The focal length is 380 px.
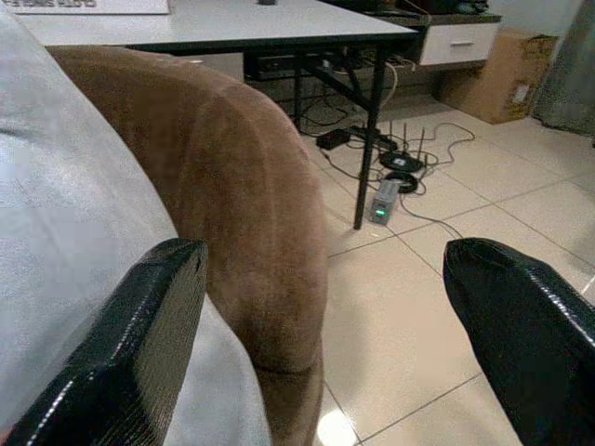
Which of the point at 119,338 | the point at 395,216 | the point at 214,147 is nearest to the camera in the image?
the point at 119,338

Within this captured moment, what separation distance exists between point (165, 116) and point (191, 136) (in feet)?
0.208

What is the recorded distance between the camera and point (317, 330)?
0.518m

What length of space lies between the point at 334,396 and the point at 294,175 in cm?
62.5

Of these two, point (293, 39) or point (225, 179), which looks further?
point (293, 39)

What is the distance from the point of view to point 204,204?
592mm

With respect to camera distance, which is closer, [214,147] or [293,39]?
[214,147]

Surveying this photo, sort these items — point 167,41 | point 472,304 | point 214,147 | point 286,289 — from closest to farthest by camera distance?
point 472,304 → point 286,289 → point 214,147 → point 167,41

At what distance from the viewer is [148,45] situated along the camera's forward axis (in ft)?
2.615

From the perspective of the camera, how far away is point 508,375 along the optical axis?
8.0 cm

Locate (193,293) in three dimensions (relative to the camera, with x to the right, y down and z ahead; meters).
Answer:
(-0.024, 0.017, 0.089)

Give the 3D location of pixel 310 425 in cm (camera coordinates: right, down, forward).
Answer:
(2.2, 29.5, 55.2)

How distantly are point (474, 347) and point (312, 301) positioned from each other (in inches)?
15.86

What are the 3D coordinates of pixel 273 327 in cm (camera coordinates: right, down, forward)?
(-3.0, 14.1, 50.6)

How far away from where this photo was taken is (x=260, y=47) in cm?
88.6

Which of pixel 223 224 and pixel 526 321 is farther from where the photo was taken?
pixel 223 224

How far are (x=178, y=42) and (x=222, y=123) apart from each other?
0.354m

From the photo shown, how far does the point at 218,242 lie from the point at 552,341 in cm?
52.0

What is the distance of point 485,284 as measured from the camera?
0.085m

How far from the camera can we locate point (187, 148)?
61.9 cm

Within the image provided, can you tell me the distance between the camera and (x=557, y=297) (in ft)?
0.222

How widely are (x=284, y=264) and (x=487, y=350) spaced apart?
402mm

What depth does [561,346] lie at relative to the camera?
0.213 ft
